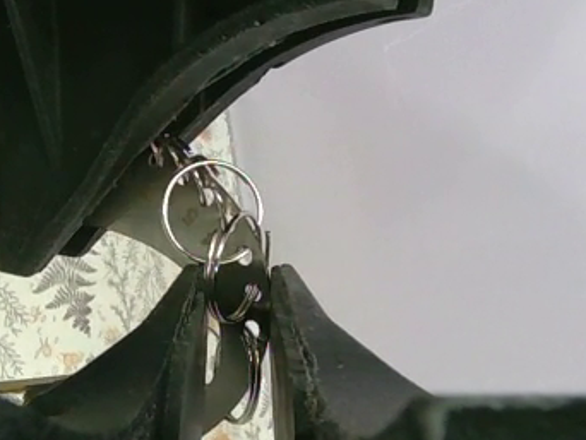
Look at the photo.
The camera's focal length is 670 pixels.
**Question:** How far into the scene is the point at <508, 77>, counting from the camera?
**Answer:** 31.3 inches

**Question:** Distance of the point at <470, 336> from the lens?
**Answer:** 30.0 inches

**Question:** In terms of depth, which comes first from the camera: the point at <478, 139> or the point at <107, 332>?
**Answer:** the point at <107, 332>

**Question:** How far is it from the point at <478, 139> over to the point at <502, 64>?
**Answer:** 3.7 inches

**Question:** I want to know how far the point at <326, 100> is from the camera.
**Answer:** 35.8 inches

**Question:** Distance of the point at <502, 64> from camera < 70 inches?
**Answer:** yes

